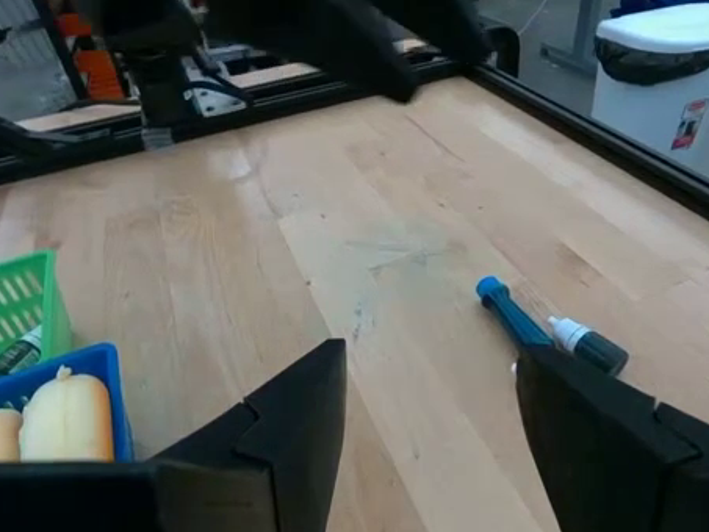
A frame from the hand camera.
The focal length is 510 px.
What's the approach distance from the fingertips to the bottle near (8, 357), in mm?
Approx. 179 mm.
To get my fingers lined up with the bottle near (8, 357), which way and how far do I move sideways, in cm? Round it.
My estimate is 25 cm left.
